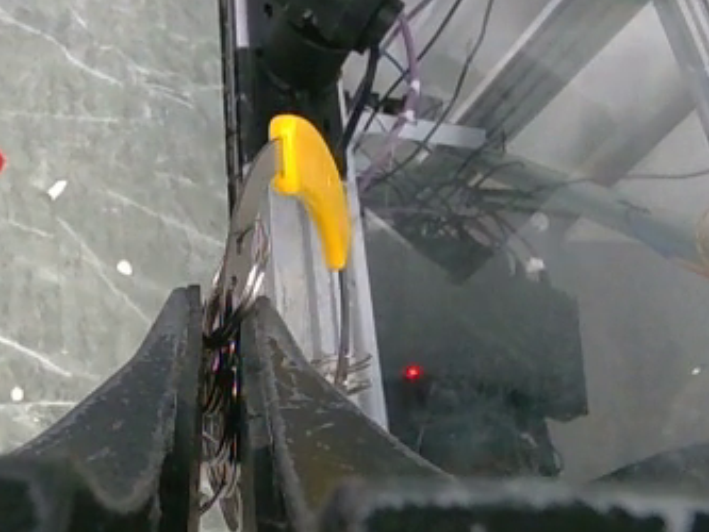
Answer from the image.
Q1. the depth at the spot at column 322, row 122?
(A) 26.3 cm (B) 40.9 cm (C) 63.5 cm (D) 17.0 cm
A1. C

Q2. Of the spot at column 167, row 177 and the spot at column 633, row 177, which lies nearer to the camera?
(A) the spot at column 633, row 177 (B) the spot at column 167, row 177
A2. B

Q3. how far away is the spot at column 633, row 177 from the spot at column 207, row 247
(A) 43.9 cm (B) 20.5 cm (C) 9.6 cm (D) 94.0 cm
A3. A

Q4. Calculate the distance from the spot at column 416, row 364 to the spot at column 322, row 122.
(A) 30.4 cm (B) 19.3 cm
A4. B

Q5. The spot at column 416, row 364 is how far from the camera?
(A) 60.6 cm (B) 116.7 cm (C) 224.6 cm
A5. A

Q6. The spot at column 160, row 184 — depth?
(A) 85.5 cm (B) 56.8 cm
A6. B

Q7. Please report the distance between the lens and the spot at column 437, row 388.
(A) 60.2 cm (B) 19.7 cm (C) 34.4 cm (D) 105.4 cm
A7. A

